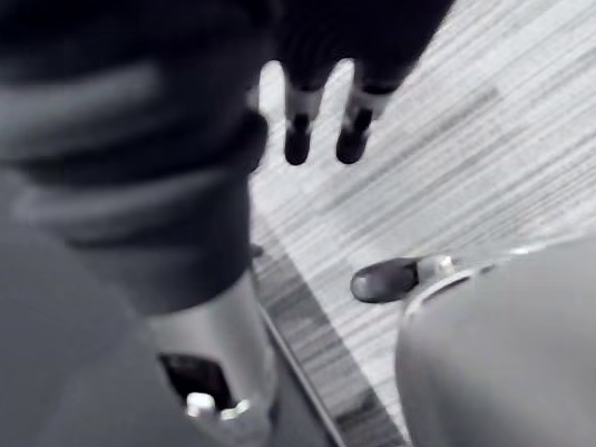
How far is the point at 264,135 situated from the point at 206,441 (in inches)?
9.11

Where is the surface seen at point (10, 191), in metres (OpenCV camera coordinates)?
(-0.189, -0.021, 0.204)

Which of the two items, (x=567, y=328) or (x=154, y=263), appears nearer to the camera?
(x=154, y=263)

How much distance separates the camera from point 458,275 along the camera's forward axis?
0.593ft

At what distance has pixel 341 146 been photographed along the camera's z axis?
0.192 meters

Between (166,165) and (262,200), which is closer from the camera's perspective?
(166,165)

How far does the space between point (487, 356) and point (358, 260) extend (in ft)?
1.566

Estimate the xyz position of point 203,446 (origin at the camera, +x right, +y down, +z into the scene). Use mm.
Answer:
(-62, 147, 216)

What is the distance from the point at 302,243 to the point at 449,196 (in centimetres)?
26.0

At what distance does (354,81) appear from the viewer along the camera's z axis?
0.143m

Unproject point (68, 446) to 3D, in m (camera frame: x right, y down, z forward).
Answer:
(-0.107, 0.104, 0.147)

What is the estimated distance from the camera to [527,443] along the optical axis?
4.35 inches

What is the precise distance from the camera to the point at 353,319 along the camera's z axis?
1.977ft

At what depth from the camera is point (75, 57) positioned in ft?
0.122

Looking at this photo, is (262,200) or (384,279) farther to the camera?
(262,200)

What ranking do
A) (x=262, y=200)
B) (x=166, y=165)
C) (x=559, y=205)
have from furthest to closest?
(x=262, y=200), (x=559, y=205), (x=166, y=165)

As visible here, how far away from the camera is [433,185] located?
1.896 ft

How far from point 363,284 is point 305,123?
0.463 meters

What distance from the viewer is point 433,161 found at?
0.580 m

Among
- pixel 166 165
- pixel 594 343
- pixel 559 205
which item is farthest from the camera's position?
pixel 559 205

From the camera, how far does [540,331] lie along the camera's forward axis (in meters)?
0.127

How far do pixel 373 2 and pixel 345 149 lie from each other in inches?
4.04

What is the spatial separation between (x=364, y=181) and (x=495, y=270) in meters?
0.457
